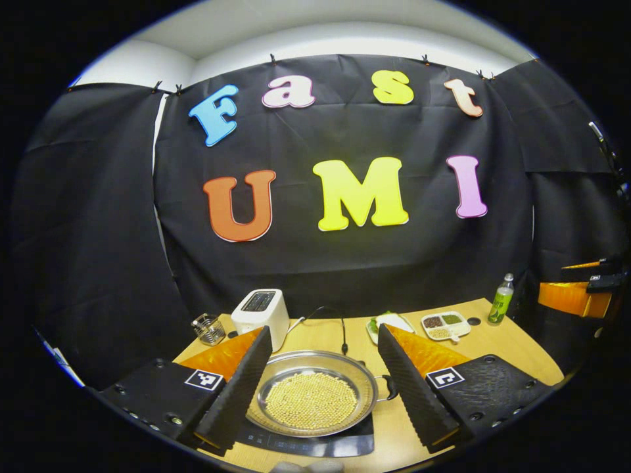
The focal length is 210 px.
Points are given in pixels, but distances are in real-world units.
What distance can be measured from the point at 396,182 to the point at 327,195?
0.257 meters

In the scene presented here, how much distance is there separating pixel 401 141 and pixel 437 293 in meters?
0.700

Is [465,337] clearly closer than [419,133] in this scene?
Yes

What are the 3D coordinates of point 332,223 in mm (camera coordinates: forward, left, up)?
(728, -60, 51)

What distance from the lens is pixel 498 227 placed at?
0.648 m

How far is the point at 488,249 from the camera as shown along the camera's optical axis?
0.674 metres

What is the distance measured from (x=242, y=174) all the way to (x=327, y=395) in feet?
2.686

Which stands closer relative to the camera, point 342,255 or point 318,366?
point 318,366

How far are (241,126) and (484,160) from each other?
104.3 cm

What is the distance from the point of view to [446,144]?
2.147 feet

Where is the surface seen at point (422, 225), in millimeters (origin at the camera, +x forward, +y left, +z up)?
(696, -390, 46)

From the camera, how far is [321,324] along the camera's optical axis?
2.219ft

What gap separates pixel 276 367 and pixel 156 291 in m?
0.610

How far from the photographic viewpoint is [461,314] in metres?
0.535

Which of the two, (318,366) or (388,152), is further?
(388,152)

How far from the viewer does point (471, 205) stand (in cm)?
66.0

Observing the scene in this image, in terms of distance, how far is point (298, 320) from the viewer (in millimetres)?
694

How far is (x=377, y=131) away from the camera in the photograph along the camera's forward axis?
26.73 inches

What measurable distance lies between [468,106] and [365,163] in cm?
69.9

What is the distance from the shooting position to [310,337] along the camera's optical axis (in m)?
0.599

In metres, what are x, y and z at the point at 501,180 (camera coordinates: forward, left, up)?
(0.607, -0.795, 0.284)
